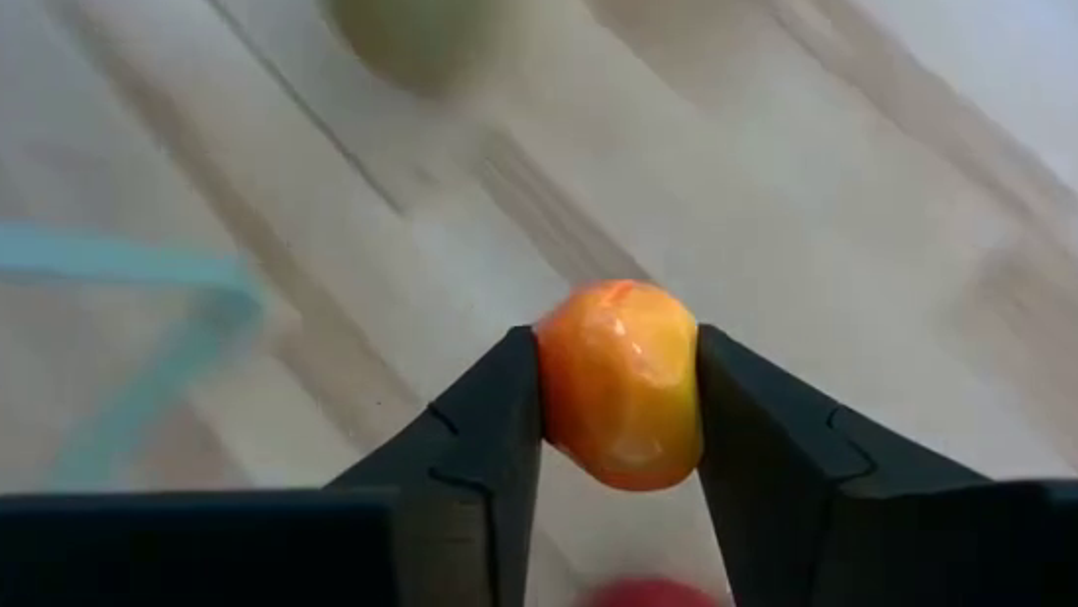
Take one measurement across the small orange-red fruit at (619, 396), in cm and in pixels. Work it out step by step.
True size ≈ 3.1 cm
Opposite edges: (615, 279), (623, 489)
Size in pixels = sqrt((623 - 615)^2 + (489 - 279)^2) = 210 px
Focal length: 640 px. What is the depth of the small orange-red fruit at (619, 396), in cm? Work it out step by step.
Distance from the camera = focal length * true size / size in pixels = 640 * 3.1 / 210 = 9.4 cm
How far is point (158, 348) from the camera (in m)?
0.205
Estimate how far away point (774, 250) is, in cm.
18.4
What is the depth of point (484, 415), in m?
0.073
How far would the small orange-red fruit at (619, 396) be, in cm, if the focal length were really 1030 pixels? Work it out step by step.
Distance from the camera = focal length * true size / size in pixels = 1030 * 3.1 / 210 = 15.2 cm
